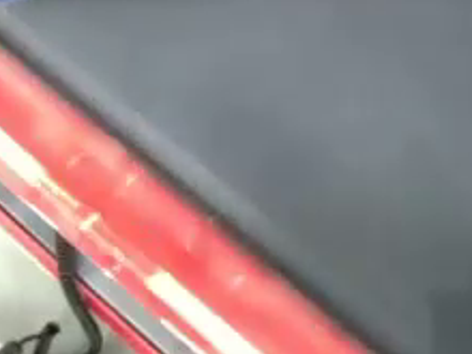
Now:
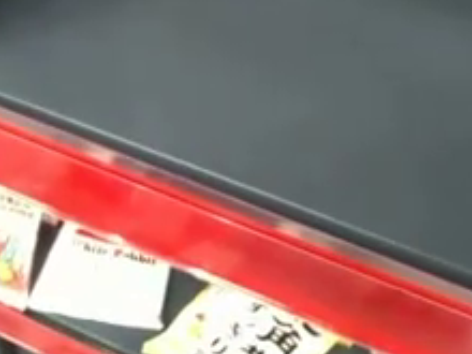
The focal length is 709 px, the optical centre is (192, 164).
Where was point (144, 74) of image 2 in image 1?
[265, 90]
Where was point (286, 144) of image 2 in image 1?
[431, 255]
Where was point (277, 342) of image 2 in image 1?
hidden
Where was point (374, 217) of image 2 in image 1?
out of view
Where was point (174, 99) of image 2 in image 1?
[296, 142]
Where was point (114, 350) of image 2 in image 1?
hidden
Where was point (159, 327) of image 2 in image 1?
hidden
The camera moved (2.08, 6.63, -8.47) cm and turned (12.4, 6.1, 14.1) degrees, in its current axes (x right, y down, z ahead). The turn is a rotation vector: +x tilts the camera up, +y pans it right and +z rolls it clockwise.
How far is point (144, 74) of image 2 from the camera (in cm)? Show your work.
Match in image 1: (265, 90)
Lens distortion: small
Corrected for the turn = (265, 90) rotated by (-12.4, -6.1, -14.1) degrees = (188, 236)
Parallax in y = 236 - 74 = 162 px
Pixels from centre = 236 - 164 = 72 px
Depth = (focal length * move down - pixels from centre * move ahead) / parallax = (709 * 6.63 - 72 * (-8.47)) / 162 = (4700.67 - (-609.84)) / 162 = 5310.51 / 162 = 32.8 cm
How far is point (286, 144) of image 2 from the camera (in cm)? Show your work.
Match in image 1: (431, 255)
Lens distortion: small
Corrected for the turn = (431, 255) rotated by (-12.4, -6.1, -14.1) degrees = (392, 357)
Parallax in y = 357 - 144 = 213 px
Pixels from centre = 357 - 164 = 193 px
Depth = (focal length * move down - pixels from centre * move ahead) / parallax = (709 * 6.63 - 193 * (-8.47)) / 213 = (4700.67 - (-1634.71)) / 213 = 6335.38 / 213 = 29.7 cm
